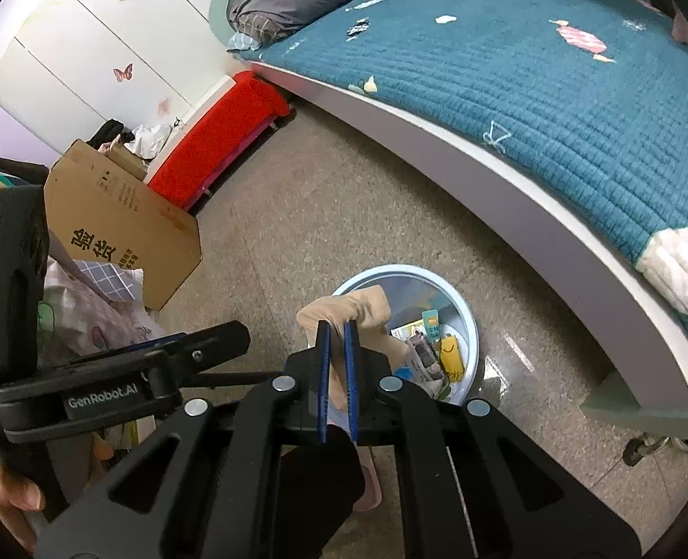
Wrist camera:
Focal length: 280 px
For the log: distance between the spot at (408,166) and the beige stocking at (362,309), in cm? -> ~76.8 cm
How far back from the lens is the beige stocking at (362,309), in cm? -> ~13.4 cm
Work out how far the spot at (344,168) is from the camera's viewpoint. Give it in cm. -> ~93.0 cm
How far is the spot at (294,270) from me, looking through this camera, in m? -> ~0.865 m
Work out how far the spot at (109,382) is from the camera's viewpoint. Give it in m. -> ~0.065 m
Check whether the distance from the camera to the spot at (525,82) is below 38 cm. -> Yep
